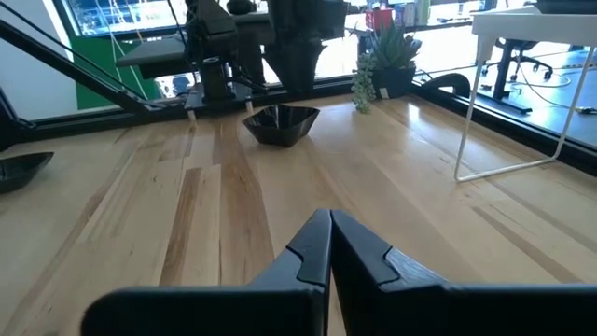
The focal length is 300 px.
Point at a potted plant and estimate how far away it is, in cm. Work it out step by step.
Pixel: (382, 79)
Edges: (378, 98), (396, 27)
Span in pixels = √((396 - 378)² + (98 - 27)²) = 73 px
Real span ≈ 12.4 cm
Depth = focal length · real span / span in pixels = 300 · 12.4 / 73 = 51.0 cm
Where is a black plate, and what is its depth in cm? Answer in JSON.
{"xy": [20, 167], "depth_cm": 40.0}
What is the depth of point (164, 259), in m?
0.251
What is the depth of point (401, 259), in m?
0.067
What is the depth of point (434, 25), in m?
2.275
